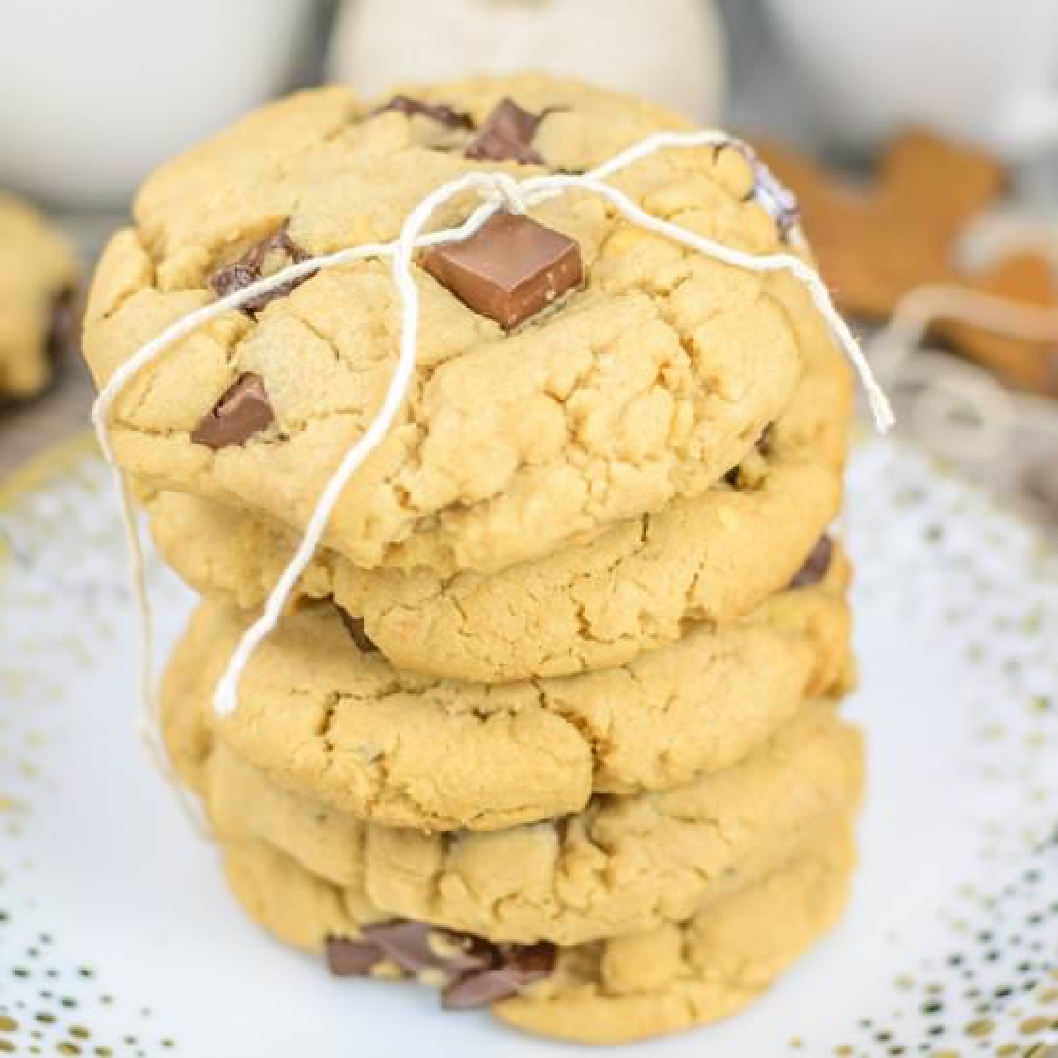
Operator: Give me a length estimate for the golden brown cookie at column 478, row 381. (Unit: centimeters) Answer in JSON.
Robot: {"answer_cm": 7.5}
